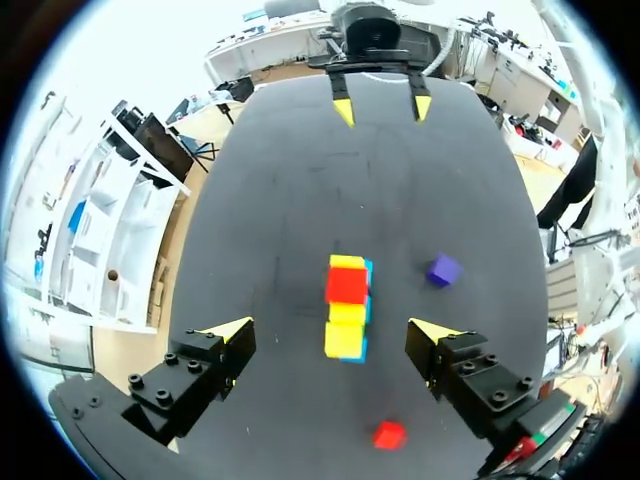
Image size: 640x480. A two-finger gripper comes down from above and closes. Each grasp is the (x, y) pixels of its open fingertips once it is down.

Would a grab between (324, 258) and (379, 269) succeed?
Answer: Yes

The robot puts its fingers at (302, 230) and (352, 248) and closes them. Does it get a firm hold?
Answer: No

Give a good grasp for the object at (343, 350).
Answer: [[320, 306], [377, 308]]

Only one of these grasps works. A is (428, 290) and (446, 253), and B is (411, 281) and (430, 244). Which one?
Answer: A

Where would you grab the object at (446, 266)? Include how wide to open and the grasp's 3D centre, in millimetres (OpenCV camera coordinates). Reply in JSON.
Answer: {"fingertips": [[424, 262], [455, 283]], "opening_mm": 54, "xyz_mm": [149, 38, 254]}

